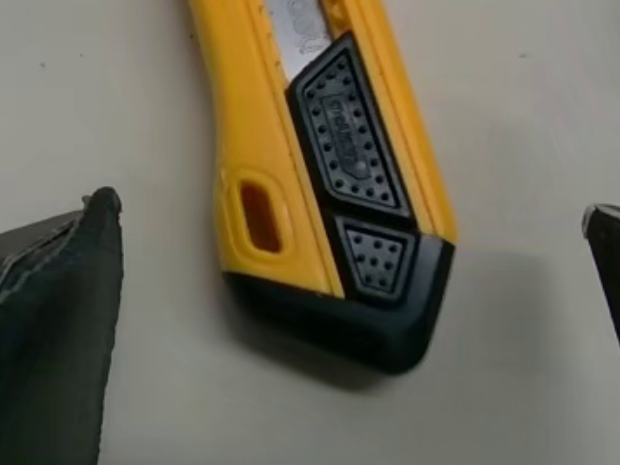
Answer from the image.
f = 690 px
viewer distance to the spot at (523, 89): 121 mm
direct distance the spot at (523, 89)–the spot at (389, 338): 54 mm
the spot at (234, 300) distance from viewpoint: 103 mm
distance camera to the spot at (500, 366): 104 mm
